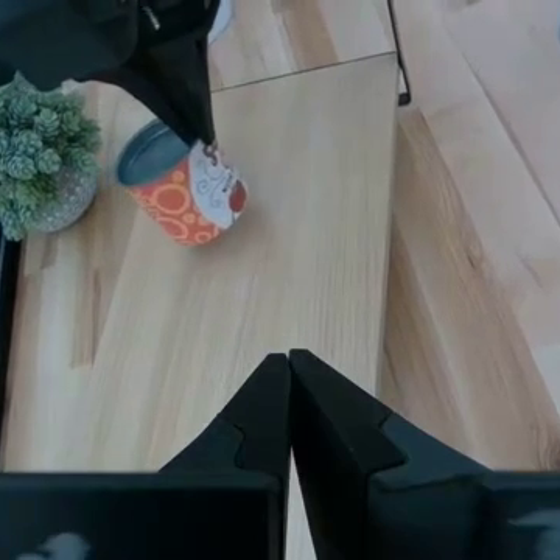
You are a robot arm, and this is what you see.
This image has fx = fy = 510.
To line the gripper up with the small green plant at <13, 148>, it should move 19.0 cm to the left and 2.2 cm up.
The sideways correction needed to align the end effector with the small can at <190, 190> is 3.8 cm to the left.
